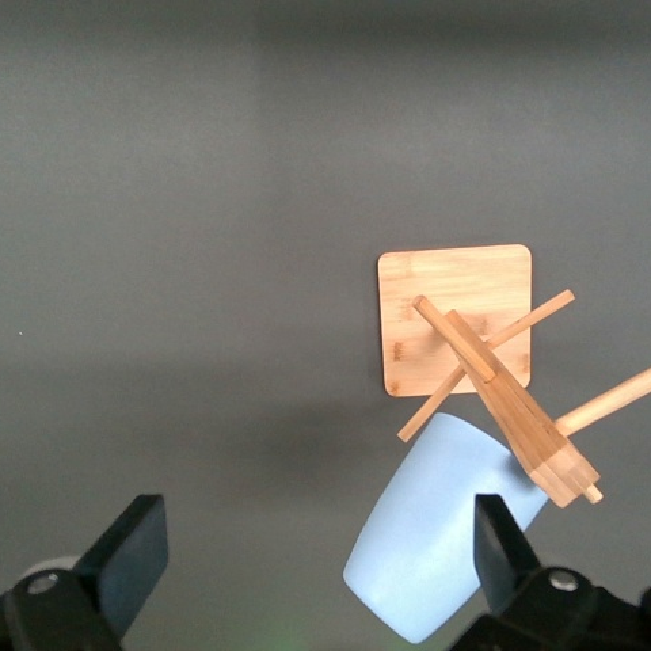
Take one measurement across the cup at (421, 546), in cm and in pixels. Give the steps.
Physical span: about 10.9 cm
Edge pixels: (370, 611), (502, 445)
Span in the image = sqrt((502 - 370)^2 + (611 - 445)^2) = 212 px
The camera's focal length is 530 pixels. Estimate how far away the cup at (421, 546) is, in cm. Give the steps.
Distance from the camera = focal length * physical span / span in the image = 530 * 10.9 / 212 = 27.2 cm
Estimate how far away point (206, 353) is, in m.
0.595
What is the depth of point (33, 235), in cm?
57.1
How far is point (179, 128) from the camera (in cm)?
54.3
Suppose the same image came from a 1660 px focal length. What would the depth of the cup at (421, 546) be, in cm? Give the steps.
Distance from the camera = focal length * physical span / span in the image = 1660 * 10.9 / 212 = 85.3 cm
